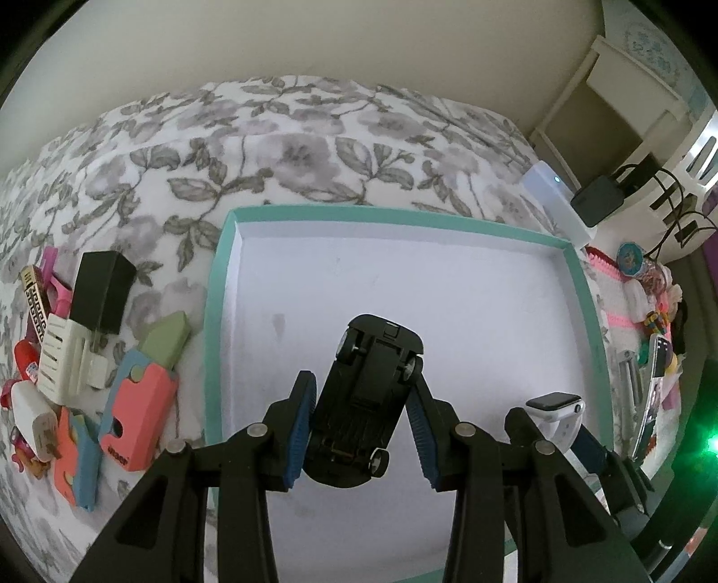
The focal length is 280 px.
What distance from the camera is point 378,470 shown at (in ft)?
0.308

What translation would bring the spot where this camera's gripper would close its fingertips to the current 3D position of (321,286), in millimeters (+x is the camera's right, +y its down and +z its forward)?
(-22, -48, 36)

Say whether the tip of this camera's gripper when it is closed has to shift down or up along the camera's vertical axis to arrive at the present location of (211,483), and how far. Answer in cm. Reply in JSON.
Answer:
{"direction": "down", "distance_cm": 1.8}

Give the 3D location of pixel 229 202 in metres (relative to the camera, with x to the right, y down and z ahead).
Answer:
(-0.095, -0.078, 0.179)

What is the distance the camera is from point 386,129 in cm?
24.3

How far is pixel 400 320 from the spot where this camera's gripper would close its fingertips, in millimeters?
54

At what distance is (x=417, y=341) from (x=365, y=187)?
0.148 m

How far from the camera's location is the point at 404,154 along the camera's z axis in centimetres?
21.8

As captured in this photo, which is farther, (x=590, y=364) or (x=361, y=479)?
(x=590, y=364)

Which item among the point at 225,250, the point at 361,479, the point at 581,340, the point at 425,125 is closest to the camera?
the point at 361,479

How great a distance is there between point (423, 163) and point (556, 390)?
0.227 metres

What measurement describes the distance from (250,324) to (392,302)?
0.088 metres

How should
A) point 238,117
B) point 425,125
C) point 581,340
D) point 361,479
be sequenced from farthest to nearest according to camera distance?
point 425,125 > point 238,117 > point 581,340 > point 361,479

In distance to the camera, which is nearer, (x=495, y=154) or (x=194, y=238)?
(x=194, y=238)

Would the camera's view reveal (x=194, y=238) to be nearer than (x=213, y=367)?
No

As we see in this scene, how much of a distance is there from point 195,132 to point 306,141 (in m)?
0.126

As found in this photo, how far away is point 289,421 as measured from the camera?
0.263ft

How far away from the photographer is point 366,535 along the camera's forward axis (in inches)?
4.70

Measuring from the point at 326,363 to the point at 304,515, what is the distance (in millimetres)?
90

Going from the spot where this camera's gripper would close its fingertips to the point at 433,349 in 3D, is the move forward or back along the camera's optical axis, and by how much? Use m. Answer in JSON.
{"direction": "forward", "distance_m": 0.036}

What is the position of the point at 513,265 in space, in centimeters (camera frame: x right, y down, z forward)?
(13.1, -3.6, 20.5)

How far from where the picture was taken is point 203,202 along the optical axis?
175 mm

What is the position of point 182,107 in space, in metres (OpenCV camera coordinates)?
(-0.214, -0.246, 0.218)

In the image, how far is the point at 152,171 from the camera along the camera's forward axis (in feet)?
0.585

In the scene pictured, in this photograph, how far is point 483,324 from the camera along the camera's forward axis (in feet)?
0.588

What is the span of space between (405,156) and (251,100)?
0.637ft

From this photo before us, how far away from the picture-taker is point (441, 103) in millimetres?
299
